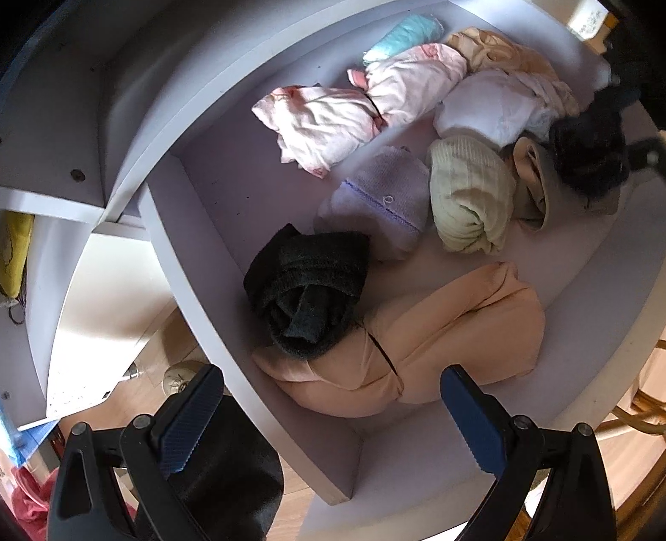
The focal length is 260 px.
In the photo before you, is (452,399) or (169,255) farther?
(169,255)

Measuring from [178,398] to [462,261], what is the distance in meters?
0.23

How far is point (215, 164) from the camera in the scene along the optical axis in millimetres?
264

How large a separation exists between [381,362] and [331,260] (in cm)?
7.3

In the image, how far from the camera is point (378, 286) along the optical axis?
0.23 meters

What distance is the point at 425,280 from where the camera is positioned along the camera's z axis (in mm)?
221

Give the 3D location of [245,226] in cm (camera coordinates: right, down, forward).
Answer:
(-8.8, -4.6, 25.2)

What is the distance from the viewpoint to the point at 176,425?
0.06 m

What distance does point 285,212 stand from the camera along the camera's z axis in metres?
0.24

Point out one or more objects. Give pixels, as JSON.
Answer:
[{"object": "cream knit roll", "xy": [469, 201]}, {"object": "peach garment", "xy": [439, 332]}, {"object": "lavender roll", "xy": [376, 205]}, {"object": "open white drawer", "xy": [198, 265]}]

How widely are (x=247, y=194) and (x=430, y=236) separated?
18.6cm

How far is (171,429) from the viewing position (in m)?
0.06

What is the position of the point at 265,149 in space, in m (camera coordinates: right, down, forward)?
(-0.072, -0.130, 0.252)

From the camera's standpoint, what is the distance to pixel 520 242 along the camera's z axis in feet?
0.69

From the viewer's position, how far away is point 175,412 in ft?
0.21

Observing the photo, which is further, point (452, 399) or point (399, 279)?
point (399, 279)

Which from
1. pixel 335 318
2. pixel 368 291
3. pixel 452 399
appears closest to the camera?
pixel 452 399

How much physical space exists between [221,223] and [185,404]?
222mm
